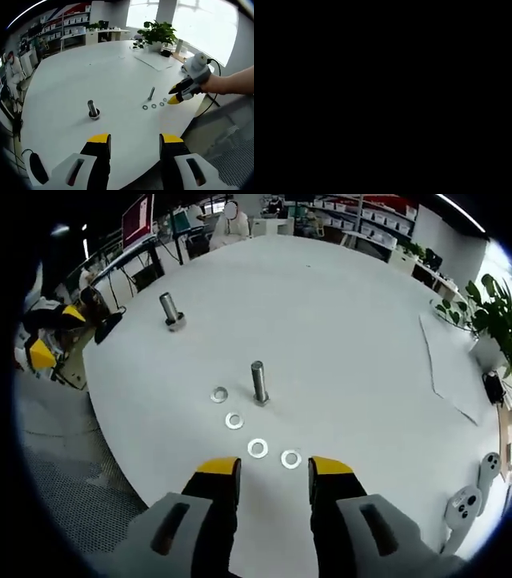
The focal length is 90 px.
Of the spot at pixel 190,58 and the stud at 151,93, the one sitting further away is the stud at 151,93.
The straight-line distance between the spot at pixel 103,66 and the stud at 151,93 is thirty-four centimetres.
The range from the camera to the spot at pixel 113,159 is nineteen centimetres.
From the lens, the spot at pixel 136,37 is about two hundred sixty-five centimetres away.
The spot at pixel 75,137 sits twenty-two centimetres from the camera.
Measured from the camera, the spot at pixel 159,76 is forty-nine centimetres away.
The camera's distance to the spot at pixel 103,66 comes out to fifty-two centimetres.
